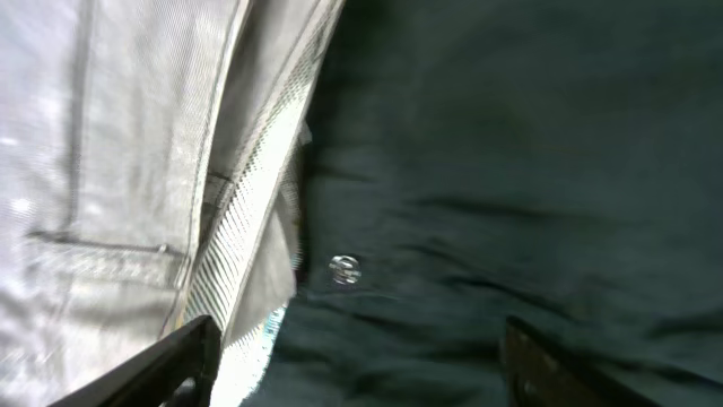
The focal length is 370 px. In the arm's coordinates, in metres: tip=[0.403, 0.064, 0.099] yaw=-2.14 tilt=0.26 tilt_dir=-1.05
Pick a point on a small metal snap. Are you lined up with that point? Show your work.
Small metal snap: at (345, 269)
Spot straight below the gripper: (336, 224)
Error right in the image ≈ 0.005 m
Error up in the image ≈ -0.028 m
Image right, in the arm's axes = (cos(yaw), sin(yaw)) = (cos(-2.14), sin(-2.14)) = (-0.539, -0.842)
Image up, in the arm's axes = (-sin(yaw), cos(yaw)) = (0.842, -0.539)
Move = error right · image right + error up · image up = 0.005 · (-0.539, -0.842) + (-0.028) · (0.842, -0.539) = (-0.026, 0.011) m
New position = tip + move = (0.403, 0.064) + (-0.026, 0.011) = (0.377, 0.075) m
Length of the move = √((-0.026)² + 0.011²) = 0.028 m
Lined up (within 0.02 m)? 0.028 ≥ 0.02, so no
